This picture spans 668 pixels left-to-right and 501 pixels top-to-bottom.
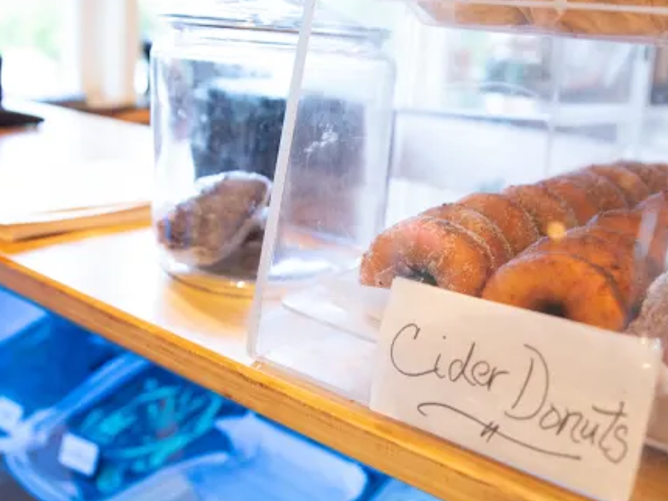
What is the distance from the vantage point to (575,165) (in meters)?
0.96

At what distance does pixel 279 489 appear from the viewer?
3.71ft

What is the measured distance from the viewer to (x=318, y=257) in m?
0.83

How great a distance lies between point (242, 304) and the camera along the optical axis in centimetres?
76

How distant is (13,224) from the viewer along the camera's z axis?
930 millimetres

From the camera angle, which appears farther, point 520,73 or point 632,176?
point 520,73

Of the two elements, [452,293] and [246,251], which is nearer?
[452,293]

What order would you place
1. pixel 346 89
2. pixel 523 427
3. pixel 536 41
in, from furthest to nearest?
pixel 536 41 → pixel 346 89 → pixel 523 427

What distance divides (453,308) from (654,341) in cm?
12

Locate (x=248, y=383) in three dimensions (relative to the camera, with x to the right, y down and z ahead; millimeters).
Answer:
(-63, 99, 599)

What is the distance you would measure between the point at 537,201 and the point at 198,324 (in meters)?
0.32

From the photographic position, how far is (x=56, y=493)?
122 centimetres

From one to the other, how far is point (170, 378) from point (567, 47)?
76 centimetres

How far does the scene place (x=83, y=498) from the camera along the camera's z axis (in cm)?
121

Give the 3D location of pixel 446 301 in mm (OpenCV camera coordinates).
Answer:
(71, 32, 499)

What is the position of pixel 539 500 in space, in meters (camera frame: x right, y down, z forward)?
(0.12, 0.14, 0.44)

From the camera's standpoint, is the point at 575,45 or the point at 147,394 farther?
the point at 147,394

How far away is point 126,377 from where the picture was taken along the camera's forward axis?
1267 mm

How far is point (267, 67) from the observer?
0.85m

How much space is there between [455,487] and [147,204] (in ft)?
2.33

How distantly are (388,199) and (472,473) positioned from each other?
1.46 feet

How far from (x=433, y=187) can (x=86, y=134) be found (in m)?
1.06

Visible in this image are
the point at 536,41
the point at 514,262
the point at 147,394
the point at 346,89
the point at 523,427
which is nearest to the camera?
the point at 523,427
